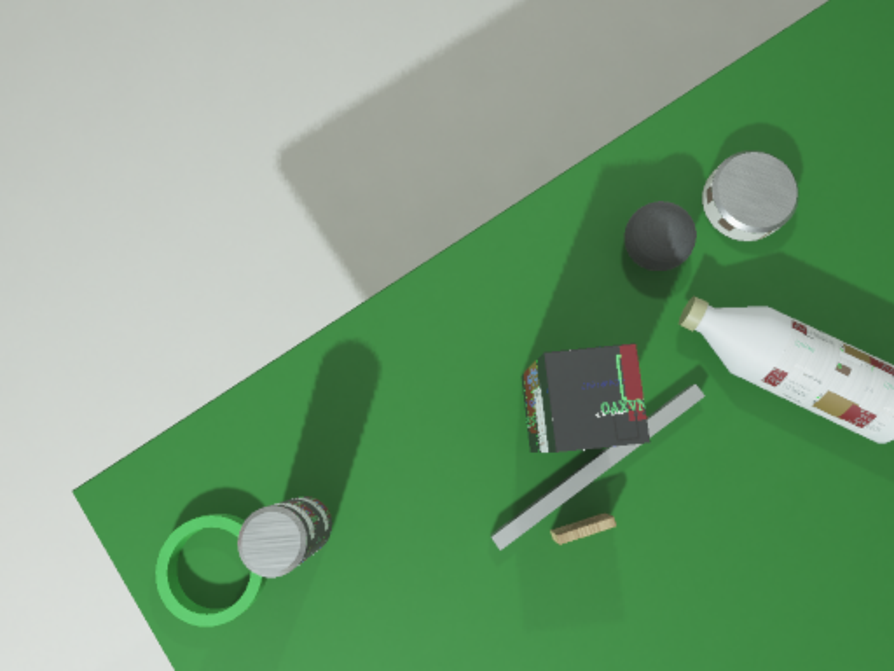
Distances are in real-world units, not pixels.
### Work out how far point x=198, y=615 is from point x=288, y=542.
17 cm

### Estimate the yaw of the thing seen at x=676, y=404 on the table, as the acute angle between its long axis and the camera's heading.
53 deg

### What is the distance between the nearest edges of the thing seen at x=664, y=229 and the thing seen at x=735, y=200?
3 cm

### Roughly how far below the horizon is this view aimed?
81 deg

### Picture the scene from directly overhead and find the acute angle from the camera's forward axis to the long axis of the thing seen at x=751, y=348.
65 deg

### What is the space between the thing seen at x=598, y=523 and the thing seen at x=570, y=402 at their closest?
6 cm

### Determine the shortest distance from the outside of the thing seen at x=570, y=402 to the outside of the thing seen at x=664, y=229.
11 cm

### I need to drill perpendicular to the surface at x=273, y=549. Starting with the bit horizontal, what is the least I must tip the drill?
90 deg

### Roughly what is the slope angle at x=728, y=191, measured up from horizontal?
0 deg

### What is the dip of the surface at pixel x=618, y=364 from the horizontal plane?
0 deg

